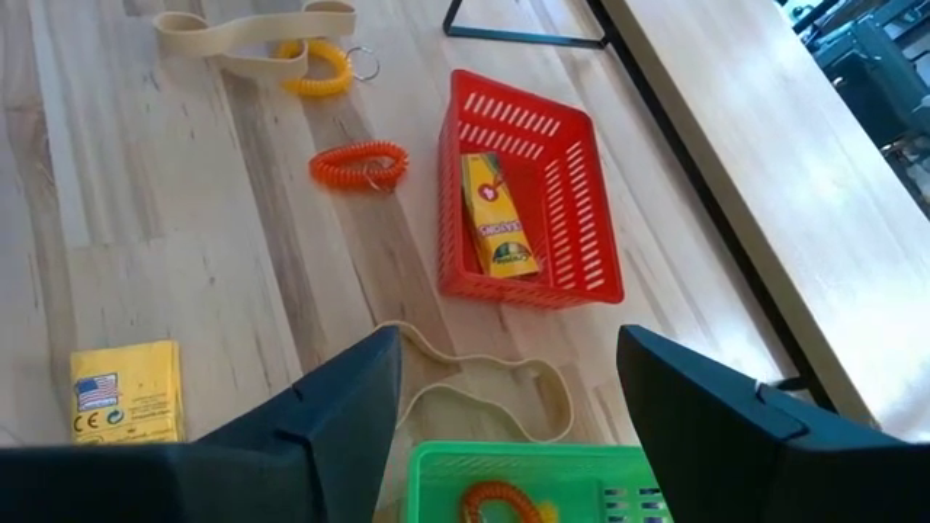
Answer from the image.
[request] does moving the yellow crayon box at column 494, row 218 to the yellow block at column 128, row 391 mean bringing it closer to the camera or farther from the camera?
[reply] closer
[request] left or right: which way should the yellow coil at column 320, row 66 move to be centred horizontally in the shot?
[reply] right
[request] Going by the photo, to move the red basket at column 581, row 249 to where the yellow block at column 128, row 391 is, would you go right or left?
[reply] left
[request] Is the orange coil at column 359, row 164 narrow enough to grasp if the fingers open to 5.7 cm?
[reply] yes
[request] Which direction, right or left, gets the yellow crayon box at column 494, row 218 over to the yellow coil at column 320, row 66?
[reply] left
